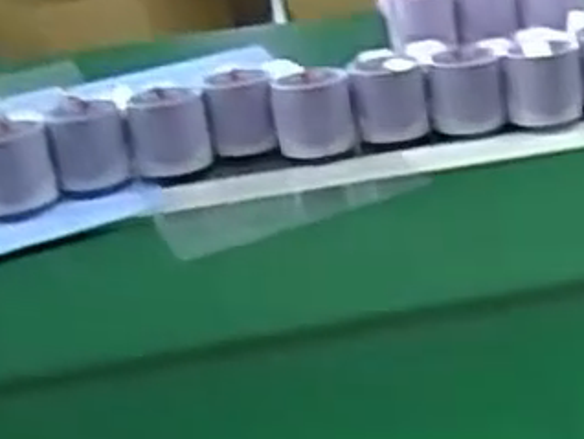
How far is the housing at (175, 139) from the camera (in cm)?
97.6
